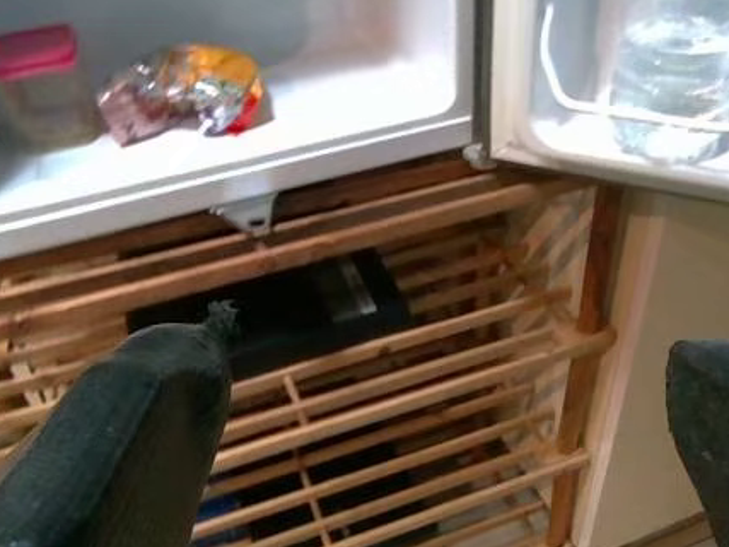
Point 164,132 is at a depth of 539 mm.
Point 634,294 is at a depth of 580 mm.
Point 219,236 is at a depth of 527 mm.
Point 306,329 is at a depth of 648 mm.
